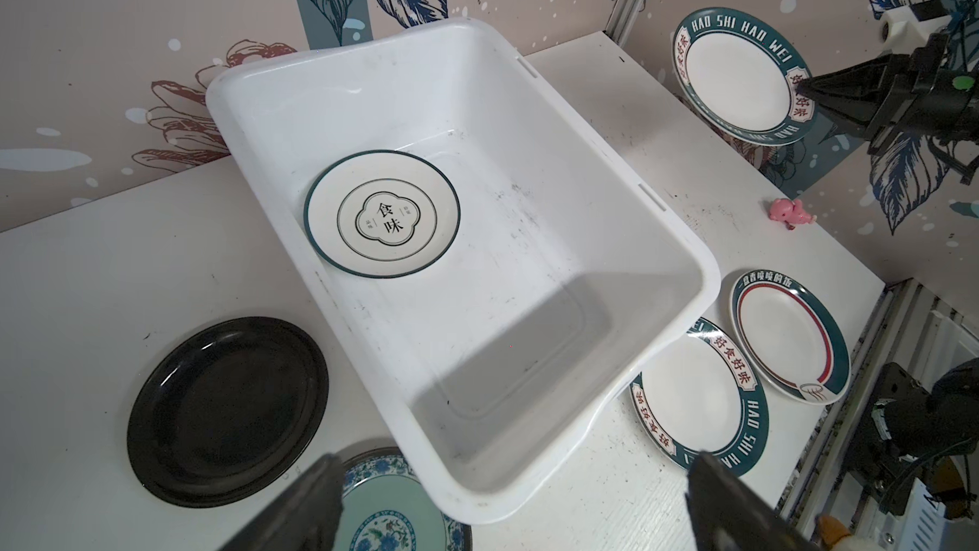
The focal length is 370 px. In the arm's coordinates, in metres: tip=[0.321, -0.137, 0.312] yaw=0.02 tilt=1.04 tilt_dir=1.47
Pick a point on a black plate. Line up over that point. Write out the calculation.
Black plate: pixel (227, 410)
Spot straight below the gripper: (460, 494)
Gap right in the picture ~ -0.203 m
Gap up in the picture ~ 0.067 m
Picture right, in the arm's axes = (cos(yaw), sin(yaw)) = (cos(0.02), sin(0.02)) = (1.000, 0.020)
Picture up, in the arm's axes = (-sin(yaw), cos(yaw)) = (-0.020, 1.000)
Move = gap right * picture right + gap up * picture up = -0.203 * (1.000, 0.020) + 0.067 * (-0.020, 1.000) = (-0.204, 0.063) m
Goal = tip + move = (0.321, -0.137) + (-0.204, 0.063) = (0.117, -0.074) m
Length of the move = sqrt((-0.204)**2 + 0.063**2) = 0.214 m
Lined up before the move (within 0.02 m)? 0.214 >= 0.02, so no
